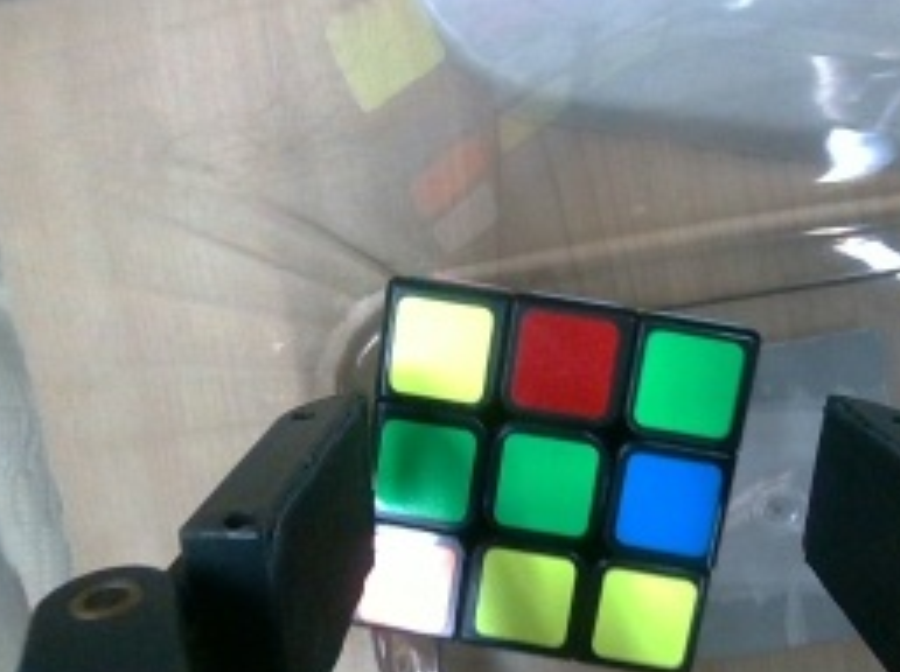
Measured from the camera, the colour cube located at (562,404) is 3.6 inches away.
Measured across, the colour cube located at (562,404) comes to 1.7 inches.
